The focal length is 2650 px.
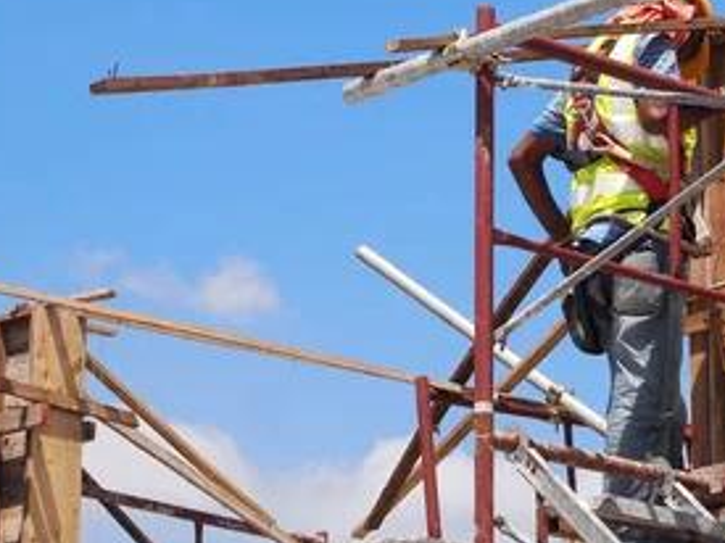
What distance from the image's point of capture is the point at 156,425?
536 inches

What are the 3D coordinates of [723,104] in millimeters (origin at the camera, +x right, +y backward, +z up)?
(1305, -9512, 605)

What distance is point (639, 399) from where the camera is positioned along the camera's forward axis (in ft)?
33.0

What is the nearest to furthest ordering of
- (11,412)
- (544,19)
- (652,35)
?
(544,19), (652,35), (11,412)

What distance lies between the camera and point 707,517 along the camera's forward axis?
958 cm

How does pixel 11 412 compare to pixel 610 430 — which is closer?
pixel 610 430

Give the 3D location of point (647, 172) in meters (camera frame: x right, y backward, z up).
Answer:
(1.13, -10.50, 0.39)

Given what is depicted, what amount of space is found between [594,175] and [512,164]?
26.5 inches

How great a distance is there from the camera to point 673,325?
1020cm

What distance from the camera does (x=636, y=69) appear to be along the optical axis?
993 centimetres

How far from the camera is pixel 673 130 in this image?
9811 millimetres

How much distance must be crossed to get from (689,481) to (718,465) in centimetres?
110

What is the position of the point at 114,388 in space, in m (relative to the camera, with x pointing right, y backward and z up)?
(-1.25, -13.49, -0.59)

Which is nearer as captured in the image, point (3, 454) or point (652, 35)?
point (652, 35)

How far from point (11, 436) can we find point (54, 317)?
23.9 inches

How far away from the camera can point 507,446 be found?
9001 millimetres

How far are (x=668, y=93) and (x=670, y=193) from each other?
1.87ft

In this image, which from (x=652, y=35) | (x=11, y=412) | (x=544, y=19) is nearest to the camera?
(x=544, y=19)

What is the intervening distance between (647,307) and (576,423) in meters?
1.07

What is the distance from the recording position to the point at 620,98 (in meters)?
10.5

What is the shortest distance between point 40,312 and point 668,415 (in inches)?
154

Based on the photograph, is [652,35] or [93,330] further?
[93,330]

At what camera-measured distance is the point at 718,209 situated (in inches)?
478
